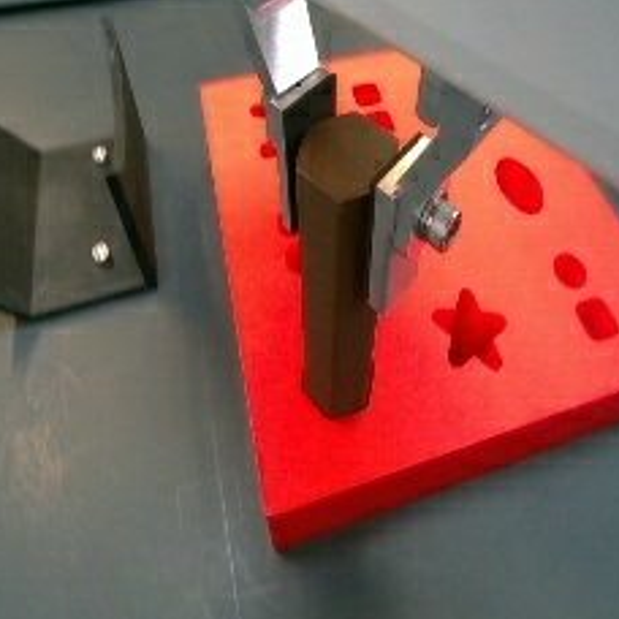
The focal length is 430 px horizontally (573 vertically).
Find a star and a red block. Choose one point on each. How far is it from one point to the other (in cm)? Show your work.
Star: pixel (473, 332), depth: about 22.8 cm
Red block: pixel (544, 324), depth: about 21.6 cm
Offset in the image plane: about 3.2 cm
Depth offset = 22.8 - 21.6 = 1.2 cm
Distance = sqrt(offset in the image plane^2 + depth offset^2) = sqrt(3.2^2 + 1.2^2) = 3.4 cm
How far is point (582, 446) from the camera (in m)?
0.24
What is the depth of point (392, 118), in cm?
28.1
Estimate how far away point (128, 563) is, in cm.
20.8
